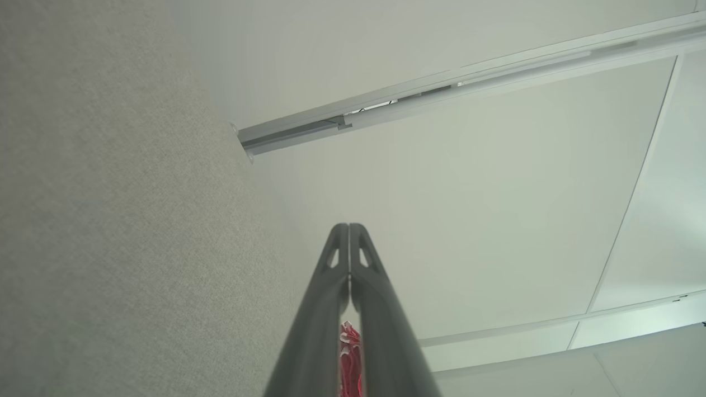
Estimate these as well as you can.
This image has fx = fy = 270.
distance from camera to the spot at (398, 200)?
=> I'd say 778 millimeters.
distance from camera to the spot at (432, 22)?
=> I'd say 543 millimeters.
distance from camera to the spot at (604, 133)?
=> I'd say 676 millimeters.
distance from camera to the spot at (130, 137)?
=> I'd say 191 millimeters.
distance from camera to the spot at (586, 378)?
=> I'd say 986 millimeters.
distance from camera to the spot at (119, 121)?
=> I'd say 185 millimeters.
